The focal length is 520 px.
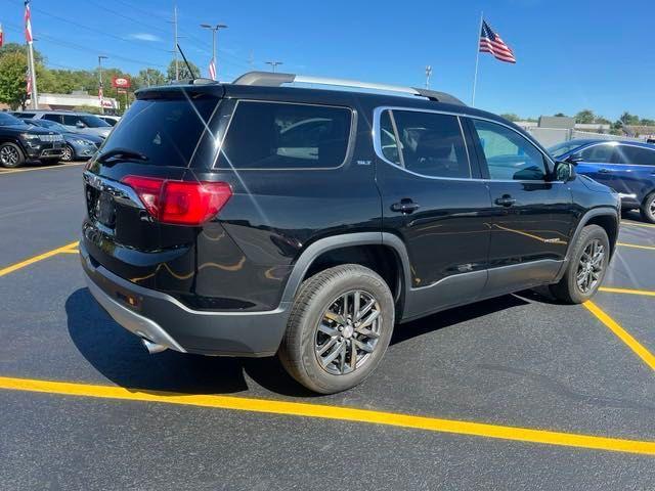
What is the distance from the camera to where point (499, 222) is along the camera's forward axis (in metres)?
3.98

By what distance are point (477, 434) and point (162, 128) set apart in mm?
2467

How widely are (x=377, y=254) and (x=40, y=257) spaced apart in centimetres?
443

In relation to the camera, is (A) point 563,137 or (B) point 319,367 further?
(A) point 563,137

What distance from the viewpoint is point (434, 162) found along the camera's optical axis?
3.66 meters

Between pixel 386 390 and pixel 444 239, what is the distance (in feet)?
3.56

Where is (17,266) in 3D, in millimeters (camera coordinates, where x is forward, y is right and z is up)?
(5586, -3305, -224)

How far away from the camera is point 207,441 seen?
2.78 meters

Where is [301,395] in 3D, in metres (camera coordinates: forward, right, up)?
(3.30, -0.16, -0.95)

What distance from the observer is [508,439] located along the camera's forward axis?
290cm

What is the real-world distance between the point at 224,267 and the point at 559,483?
1.96 metres

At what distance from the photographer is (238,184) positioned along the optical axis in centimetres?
268

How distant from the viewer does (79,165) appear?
1778 cm

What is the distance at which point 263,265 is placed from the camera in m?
2.75

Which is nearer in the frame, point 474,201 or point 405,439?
point 405,439

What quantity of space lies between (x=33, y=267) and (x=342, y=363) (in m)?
4.00

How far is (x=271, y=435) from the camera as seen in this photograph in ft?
9.37

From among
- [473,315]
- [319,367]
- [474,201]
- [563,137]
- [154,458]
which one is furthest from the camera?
[563,137]

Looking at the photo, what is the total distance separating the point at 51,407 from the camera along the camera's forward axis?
9.86 ft

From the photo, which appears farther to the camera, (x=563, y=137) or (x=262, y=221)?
(x=563, y=137)

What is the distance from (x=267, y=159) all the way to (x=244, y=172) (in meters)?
0.19

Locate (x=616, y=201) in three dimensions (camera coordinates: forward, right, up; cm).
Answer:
(529, 292, 45)

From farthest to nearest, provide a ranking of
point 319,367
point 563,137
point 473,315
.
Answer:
point 563,137, point 473,315, point 319,367
